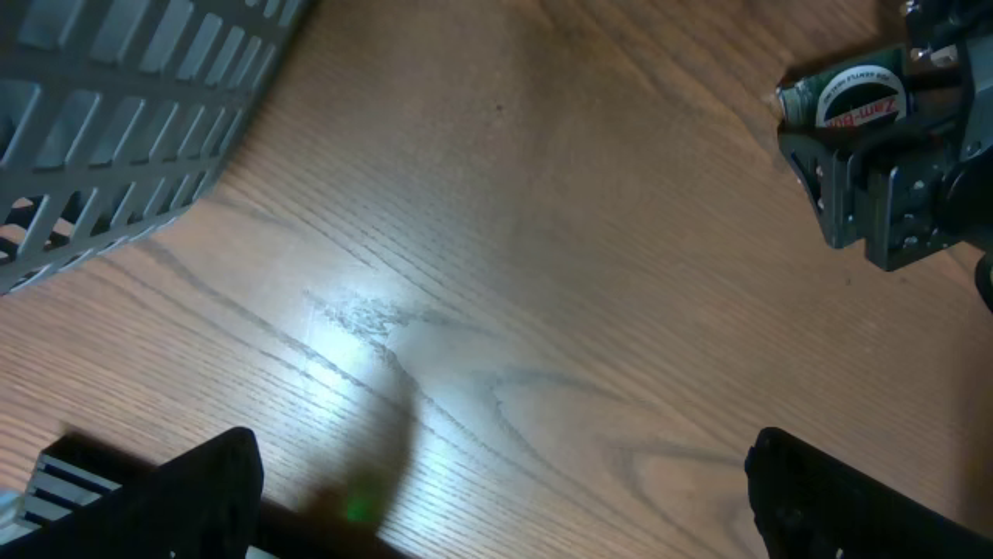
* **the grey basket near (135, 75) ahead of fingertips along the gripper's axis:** 10 cm.
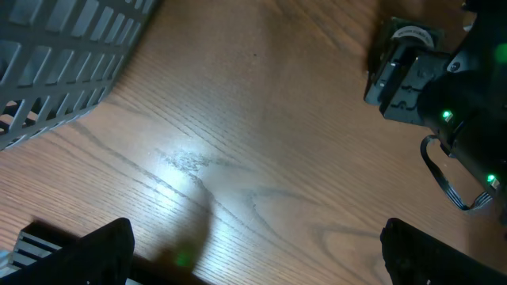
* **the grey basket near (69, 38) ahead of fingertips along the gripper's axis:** 10 cm.
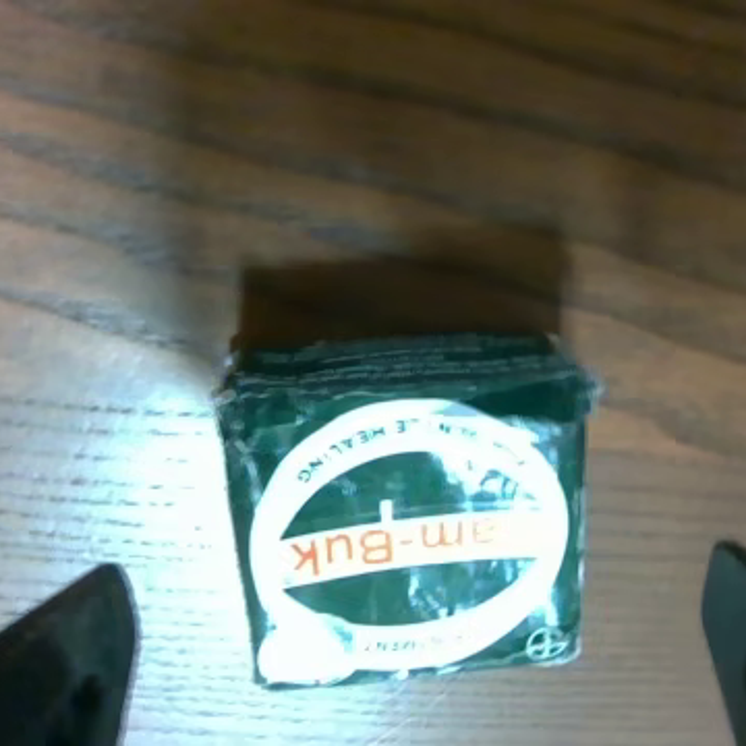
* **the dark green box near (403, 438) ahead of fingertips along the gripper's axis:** 2 cm.
